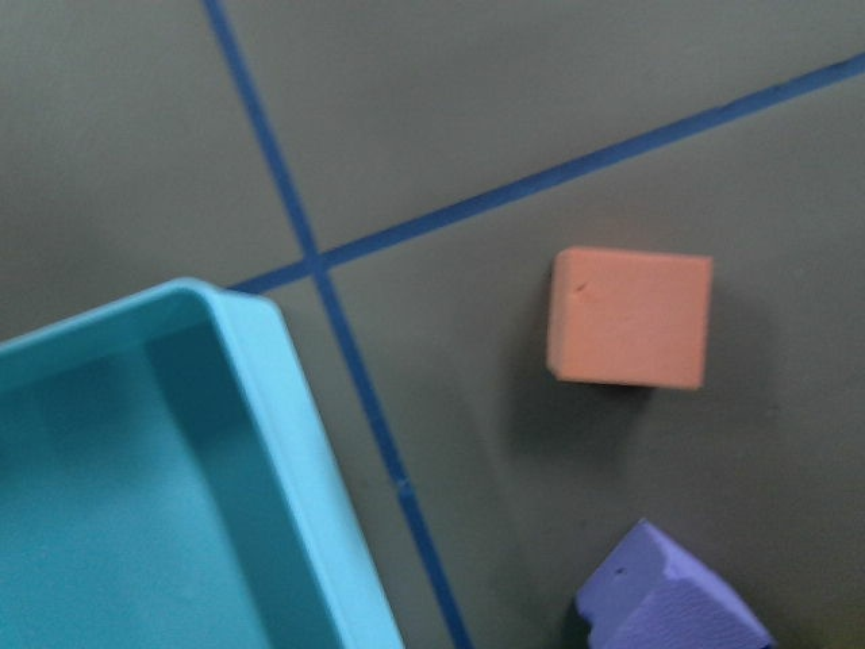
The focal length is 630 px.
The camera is thirty-five centimetres above the work surface.
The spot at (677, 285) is six centimetres above the work surface.
